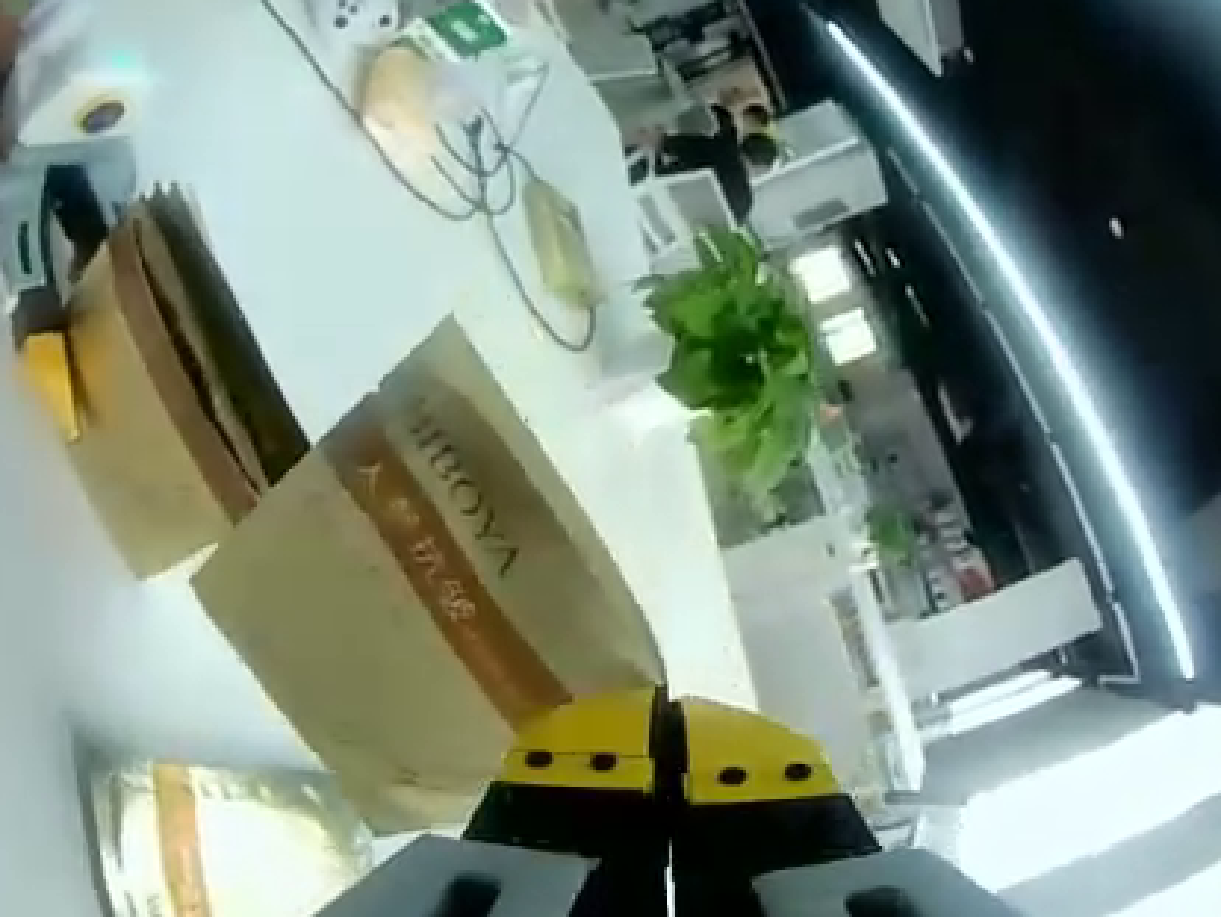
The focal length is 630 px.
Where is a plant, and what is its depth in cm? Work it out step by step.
Location: (741, 372)
Endpoints: (686, 405), (803, 315)
Apparent size = √((803 − 686)² + (405 − 315)²) = 148 px
Real size ≈ 20.0 cm
Distance = focal length × real size / apparent size = 630 × 20.0 / 148 = 85.1 cm
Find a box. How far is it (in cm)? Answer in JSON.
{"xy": [420, 594], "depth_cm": 11.9}
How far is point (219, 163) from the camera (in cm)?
34.6
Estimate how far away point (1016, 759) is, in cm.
345.9
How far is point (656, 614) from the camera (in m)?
0.785
